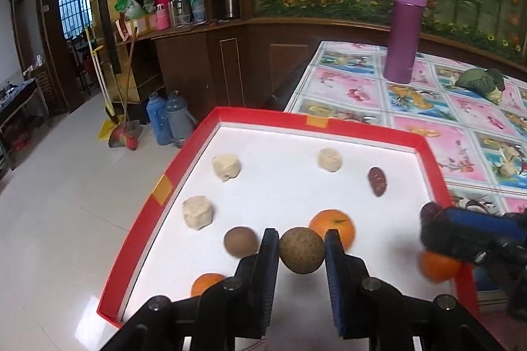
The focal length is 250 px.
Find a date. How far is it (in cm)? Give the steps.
Location: (376, 181)
Edge pixels: (374, 166), (381, 196)
Size in pixels = √((381 − 374)² + (196 − 166)²) = 31 px
True size ≈ 3.1 cm
Depth = focal length × true size ÷ size in pixels = 250 × 3.1 ÷ 31 = 25.0 cm
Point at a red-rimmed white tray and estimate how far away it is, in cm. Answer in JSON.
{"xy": [223, 118], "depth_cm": 30.1}
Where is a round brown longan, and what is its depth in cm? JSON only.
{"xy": [302, 250], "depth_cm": 11.0}
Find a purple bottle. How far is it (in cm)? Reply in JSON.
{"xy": [404, 32], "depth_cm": 40.9}
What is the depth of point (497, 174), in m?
0.27
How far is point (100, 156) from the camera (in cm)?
150.1
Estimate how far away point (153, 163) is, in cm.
143.5
